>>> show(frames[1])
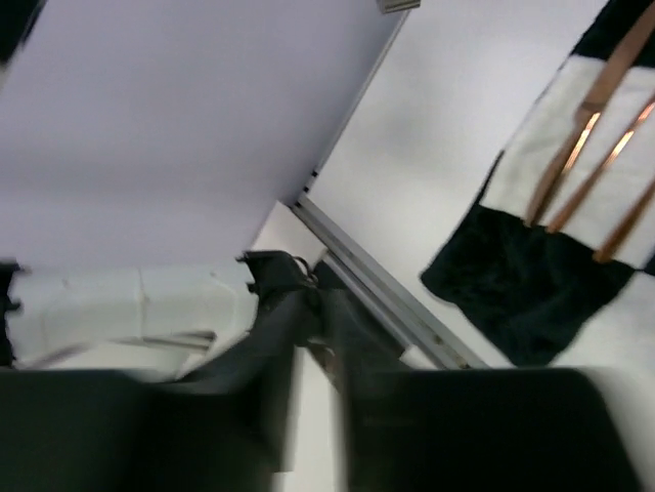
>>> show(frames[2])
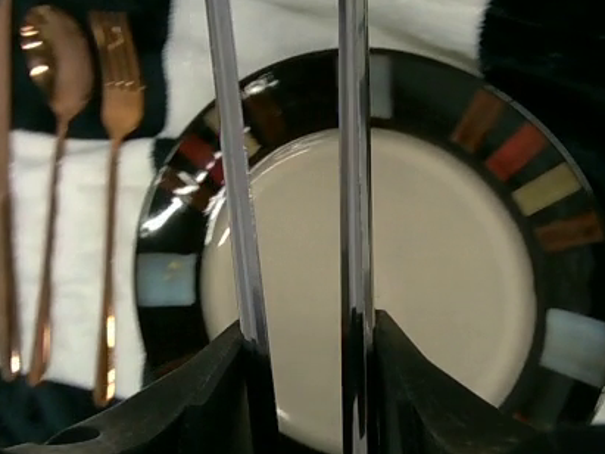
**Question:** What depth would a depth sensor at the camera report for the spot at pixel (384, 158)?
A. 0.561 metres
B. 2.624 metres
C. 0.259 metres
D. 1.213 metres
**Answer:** C

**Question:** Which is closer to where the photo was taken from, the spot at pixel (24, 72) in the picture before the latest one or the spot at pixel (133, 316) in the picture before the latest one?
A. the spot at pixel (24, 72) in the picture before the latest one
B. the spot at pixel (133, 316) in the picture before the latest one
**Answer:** B

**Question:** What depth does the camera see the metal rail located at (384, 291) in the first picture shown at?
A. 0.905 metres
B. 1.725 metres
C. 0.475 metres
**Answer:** C

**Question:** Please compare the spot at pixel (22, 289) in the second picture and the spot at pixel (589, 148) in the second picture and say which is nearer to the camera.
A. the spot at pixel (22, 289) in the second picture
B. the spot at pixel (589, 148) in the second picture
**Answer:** B

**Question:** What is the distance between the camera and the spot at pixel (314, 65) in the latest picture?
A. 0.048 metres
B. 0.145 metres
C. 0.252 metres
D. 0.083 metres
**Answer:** C

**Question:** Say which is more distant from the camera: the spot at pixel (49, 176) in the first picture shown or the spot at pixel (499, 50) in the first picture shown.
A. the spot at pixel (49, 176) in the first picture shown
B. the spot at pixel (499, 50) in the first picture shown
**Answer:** A

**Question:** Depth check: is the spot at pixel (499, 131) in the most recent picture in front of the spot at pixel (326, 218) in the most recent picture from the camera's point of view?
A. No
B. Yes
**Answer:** B

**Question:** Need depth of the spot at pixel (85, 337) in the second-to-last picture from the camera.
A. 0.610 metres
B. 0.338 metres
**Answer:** B

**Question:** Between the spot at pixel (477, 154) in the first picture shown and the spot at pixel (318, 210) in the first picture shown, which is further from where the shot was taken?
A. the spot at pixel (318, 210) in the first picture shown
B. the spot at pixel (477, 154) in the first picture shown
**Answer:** A

